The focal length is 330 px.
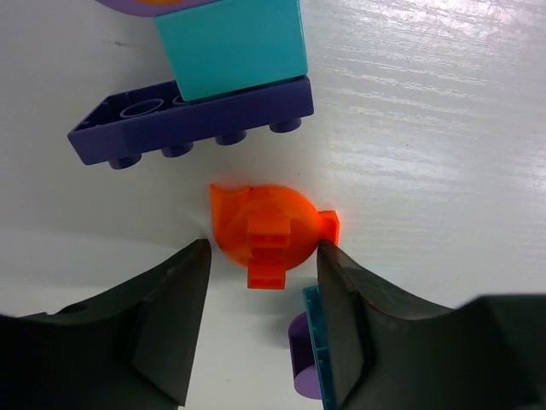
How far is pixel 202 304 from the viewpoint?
13.8cm

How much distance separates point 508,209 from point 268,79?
0.13 metres

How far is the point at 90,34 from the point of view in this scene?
100 mm

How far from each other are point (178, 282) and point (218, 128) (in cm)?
5.0

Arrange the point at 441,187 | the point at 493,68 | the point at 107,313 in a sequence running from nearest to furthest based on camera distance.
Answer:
the point at 107,313 → the point at 493,68 → the point at 441,187

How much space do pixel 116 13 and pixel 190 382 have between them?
0.21m

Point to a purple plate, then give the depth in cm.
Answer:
(188, 128), 8.6 cm

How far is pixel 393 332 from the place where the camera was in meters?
0.06

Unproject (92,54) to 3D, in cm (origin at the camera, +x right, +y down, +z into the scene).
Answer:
(-5.7, -4.9, 10.3)

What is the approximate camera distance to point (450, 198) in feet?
0.48

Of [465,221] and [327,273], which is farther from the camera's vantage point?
[465,221]

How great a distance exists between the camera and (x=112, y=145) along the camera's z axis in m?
0.09

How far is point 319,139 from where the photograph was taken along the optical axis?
0.12m

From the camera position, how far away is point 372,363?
67mm

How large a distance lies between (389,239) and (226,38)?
11.8cm

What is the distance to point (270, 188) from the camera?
13.5cm

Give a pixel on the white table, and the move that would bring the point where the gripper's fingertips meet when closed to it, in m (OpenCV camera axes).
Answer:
[444, 128], offset (0.070, -0.047, -0.023)

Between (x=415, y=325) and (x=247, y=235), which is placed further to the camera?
(x=247, y=235)

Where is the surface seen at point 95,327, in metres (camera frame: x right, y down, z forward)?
(-0.032, 0.021, 0.058)
